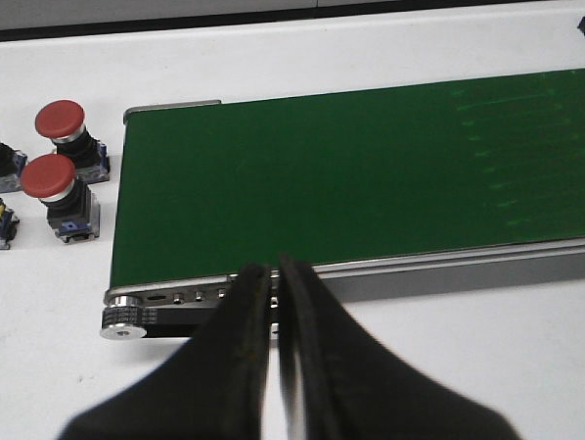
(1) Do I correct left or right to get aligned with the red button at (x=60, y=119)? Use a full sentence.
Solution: Aligning the TCP with the red button at (x=60, y=119) requires a shift to the left.
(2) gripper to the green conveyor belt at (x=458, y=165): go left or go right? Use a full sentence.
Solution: To line up with the green conveyor belt, the gripper must shift right.
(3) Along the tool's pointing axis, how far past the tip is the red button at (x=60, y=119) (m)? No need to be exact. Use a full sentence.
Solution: In the gripper's forward direction, the gap from the tips to the red button at (x=60, y=119) measures 0.28 meters.
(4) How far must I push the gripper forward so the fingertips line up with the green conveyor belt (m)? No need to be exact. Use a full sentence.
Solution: Looking down the gripper's axis, the fingertips are behind the green conveyor belt by 0.23 meters.
